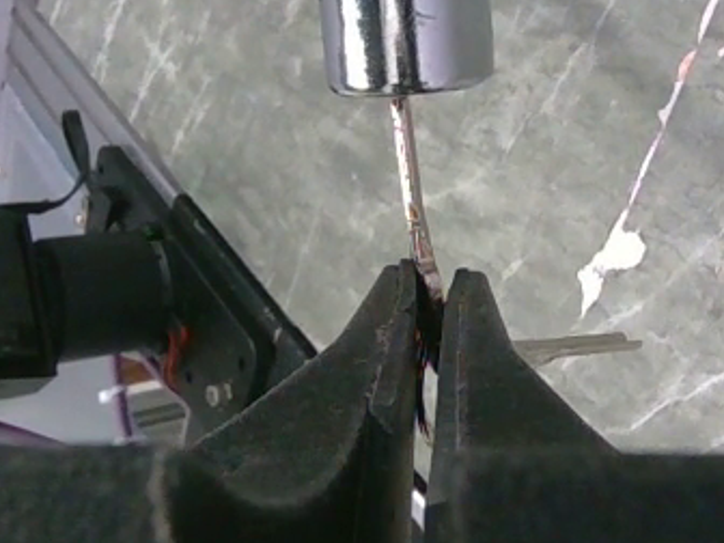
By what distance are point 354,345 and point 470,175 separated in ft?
0.722

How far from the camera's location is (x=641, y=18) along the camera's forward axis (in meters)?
0.256

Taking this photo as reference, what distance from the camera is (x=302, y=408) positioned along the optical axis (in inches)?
3.56

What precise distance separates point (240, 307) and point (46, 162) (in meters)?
0.266

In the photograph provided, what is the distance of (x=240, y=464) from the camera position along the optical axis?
7.2 centimetres

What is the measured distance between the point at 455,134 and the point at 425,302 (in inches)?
8.04

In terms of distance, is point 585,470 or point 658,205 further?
point 658,205

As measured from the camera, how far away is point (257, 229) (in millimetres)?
446

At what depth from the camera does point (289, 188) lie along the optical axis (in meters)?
0.418

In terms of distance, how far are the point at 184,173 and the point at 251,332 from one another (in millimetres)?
109

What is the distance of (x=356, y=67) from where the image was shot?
0.416ft

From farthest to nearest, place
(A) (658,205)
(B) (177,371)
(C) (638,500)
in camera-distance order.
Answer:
(B) (177,371) > (A) (658,205) > (C) (638,500)

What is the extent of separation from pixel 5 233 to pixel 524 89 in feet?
0.835

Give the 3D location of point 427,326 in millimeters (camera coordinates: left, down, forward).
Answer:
(-9, 7, 124)

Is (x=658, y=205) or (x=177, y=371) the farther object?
(x=177, y=371)

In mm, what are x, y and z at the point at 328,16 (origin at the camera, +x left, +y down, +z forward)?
(5, -36, 129)

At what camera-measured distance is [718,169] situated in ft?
0.792

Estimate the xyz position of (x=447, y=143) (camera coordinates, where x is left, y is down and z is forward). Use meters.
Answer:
(-0.031, -0.046, 0.329)

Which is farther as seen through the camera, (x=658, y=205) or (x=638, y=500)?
(x=658, y=205)

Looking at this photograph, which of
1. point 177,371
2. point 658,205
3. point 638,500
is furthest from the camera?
point 177,371

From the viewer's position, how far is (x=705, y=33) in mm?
239

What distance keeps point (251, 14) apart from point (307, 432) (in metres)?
0.374

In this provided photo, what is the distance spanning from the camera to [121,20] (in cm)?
54.9
